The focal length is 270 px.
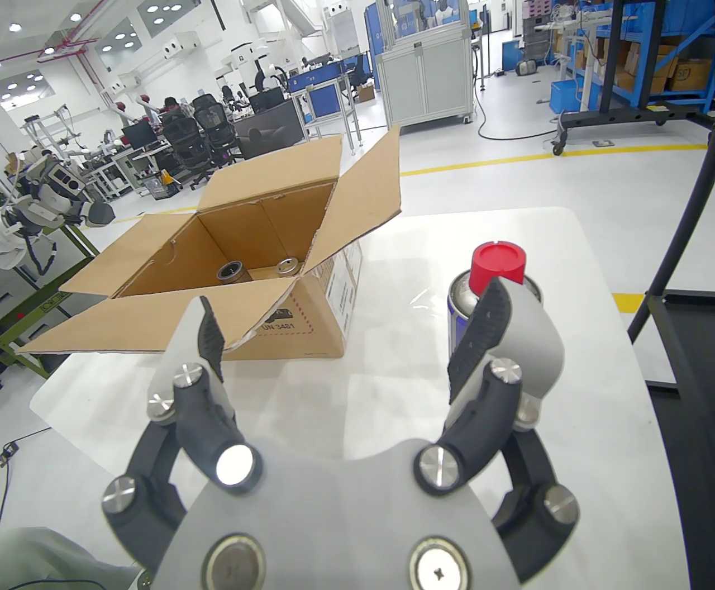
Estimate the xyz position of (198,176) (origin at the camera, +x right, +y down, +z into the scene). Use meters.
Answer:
(-2.402, -1.685, 4.185)

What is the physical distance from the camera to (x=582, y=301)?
0.34 m

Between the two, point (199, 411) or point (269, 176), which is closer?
point (199, 411)

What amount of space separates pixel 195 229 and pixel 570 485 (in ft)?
2.13

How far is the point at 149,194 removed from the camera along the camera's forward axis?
4.41 metres

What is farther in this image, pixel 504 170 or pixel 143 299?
pixel 504 170

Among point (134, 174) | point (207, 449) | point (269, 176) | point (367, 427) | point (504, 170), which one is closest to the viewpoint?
point (207, 449)

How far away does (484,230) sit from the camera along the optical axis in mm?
495

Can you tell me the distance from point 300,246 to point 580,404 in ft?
1.60

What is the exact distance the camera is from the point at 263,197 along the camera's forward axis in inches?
18.97

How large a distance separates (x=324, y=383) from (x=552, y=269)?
0.38 m

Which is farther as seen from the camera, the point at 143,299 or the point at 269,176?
the point at 269,176

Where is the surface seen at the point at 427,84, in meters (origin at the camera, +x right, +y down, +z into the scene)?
(0.929, -2.332, 3.037)

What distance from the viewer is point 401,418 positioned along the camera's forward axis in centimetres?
30.0

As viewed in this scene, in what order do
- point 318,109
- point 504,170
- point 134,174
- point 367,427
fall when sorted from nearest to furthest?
point 367,427 → point 504,170 → point 318,109 → point 134,174

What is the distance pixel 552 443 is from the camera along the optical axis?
0.24 meters

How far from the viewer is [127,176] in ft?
13.86

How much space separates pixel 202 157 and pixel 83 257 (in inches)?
121.72

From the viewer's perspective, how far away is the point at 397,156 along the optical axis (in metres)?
0.28

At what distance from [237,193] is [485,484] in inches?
22.25

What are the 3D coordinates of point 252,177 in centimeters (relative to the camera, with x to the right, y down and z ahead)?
(-18.7, -20.2, 51.5)

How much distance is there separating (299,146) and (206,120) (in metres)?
4.24

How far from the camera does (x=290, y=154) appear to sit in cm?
51.4
